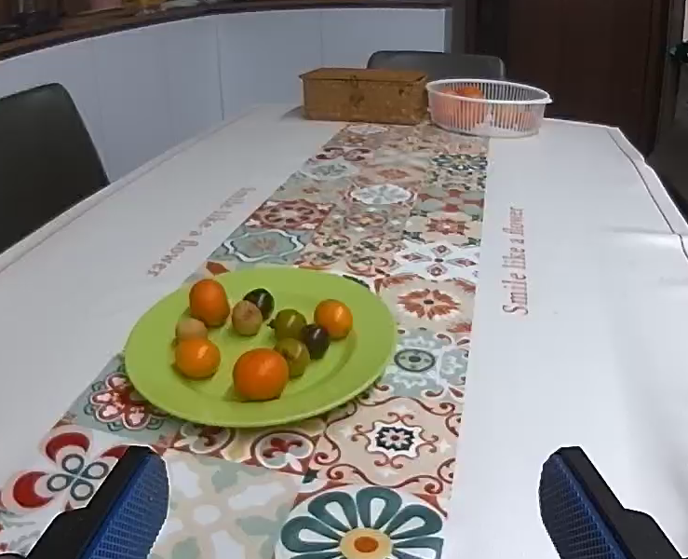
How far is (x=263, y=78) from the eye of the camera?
2139 mm

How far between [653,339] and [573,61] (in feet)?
7.06

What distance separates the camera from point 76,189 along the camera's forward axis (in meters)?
1.24

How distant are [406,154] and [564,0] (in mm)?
1735

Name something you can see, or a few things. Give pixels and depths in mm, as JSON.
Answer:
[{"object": "white basket", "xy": [488, 108], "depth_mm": 1056}, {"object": "green plate", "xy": [346, 369], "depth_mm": 424}]

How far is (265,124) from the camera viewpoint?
46.67 inches

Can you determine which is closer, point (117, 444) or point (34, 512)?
point (34, 512)

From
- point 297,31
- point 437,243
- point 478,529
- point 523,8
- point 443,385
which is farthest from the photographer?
point 523,8

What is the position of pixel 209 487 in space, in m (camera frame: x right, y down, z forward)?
(-0.085, 0.130, 0.338)

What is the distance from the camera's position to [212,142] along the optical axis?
42.32 inches

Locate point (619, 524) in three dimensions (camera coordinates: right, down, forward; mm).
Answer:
(47, 42, 84)

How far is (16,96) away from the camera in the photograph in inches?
43.93

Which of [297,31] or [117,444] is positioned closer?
[117,444]

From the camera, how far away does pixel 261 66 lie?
2.12m

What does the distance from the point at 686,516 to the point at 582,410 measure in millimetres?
118

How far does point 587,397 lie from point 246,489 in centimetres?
25.8

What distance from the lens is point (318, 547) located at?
0.30 m

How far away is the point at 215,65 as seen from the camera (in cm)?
208.6
